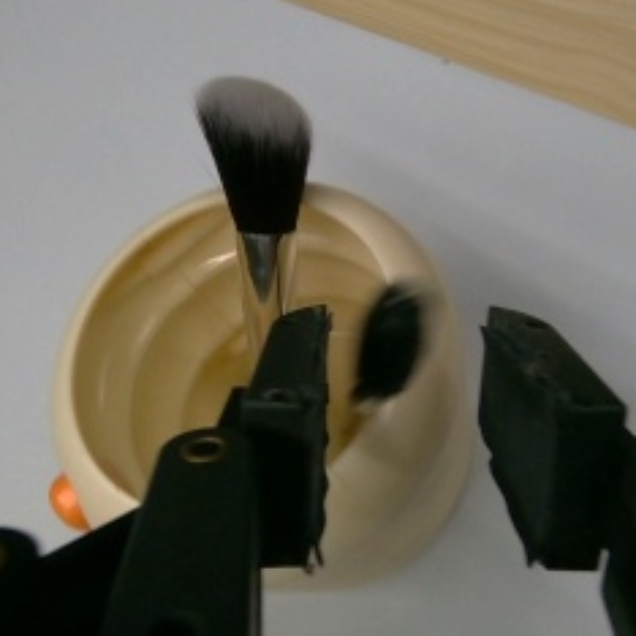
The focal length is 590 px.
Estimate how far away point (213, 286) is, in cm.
18.2
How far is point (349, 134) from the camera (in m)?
0.283
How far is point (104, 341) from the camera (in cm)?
15.2
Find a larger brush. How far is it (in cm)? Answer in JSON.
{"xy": [256, 161], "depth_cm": 13.0}
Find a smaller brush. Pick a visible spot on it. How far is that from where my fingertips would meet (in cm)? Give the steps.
Where the fingertips would meet: at (393, 344), depth: about 11.2 cm
Smaller brush: at (390, 346), depth: about 12.0 cm
Forward = object depth - fingertip depth = 12.0 - 11.2 = 0.8 cm
Right of the fingertips: about 0.0 cm
Down from the fingertips: about 0.1 cm
Total distance = sqrt(forward^2 + right^2 + down^2) = sqrt(0.8^2 + 0.0^2 + 0.1^2) = 0.8 cm
